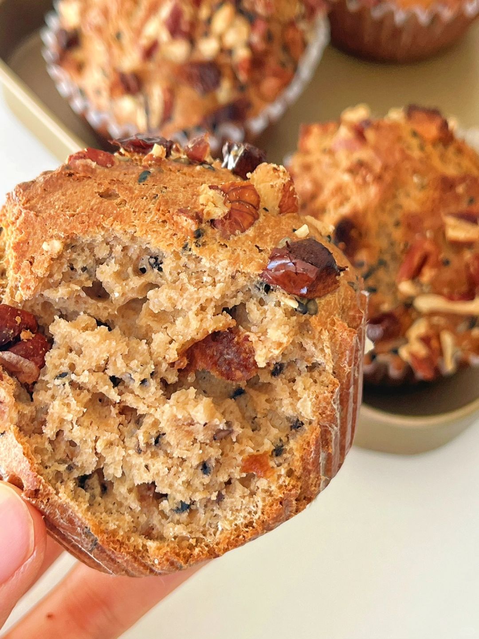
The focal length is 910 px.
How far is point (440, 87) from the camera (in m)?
0.30
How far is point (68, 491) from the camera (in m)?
0.14
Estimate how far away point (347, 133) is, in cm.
22.9
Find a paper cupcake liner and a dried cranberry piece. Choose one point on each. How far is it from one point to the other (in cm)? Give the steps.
Paper cupcake liner: pixel (181, 137), depth ≈ 23.5 cm
Dried cranberry piece: pixel (303, 269), depth ≈ 14.1 cm
Offset across the image ≈ 4.6 cm
Depth offset = 23.5 − 14.1 = 9.4 cm
Total distance = √(offset across the image² + depth offset²) = √(4.6² + 9.4²) = 10.5 cm
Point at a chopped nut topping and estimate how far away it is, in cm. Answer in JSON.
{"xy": [238, 208], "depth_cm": 14.6}
